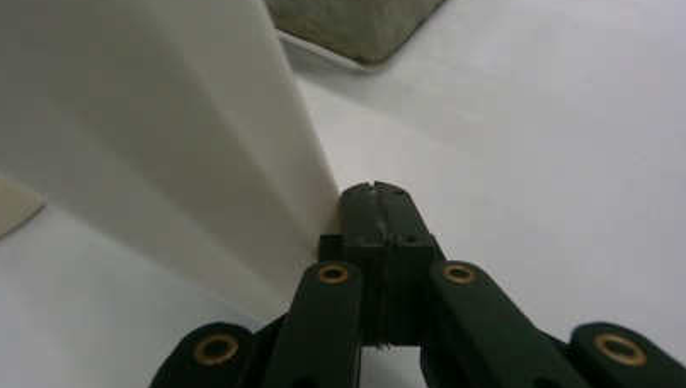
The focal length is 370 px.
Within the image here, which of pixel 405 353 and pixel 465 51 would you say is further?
pixel 465 51

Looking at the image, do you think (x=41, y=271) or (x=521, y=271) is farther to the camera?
(x=41, y=271)

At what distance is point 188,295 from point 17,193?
0.092 meters

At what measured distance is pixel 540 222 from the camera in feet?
0.431

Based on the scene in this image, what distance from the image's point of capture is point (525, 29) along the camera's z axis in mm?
175

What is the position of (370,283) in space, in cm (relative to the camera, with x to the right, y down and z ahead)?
(0.6, 1.9, 7.7)

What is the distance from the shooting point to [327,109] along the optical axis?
172 mm

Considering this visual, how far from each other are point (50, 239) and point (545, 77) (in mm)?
230

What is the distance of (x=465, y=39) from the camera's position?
178 millimetres

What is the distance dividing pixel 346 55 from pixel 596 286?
13.9cm

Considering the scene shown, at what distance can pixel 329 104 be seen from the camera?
17.3cm

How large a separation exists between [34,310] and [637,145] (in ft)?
0.799

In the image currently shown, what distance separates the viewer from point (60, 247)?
159 millimetres

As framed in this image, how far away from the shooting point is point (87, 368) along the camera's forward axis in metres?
0.132

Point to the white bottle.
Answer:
(135,131)

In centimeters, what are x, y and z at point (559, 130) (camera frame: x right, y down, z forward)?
(8.6, -2.5, 14.7)

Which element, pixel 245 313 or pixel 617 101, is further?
pixel 617 101

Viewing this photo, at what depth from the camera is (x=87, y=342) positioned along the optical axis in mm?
137
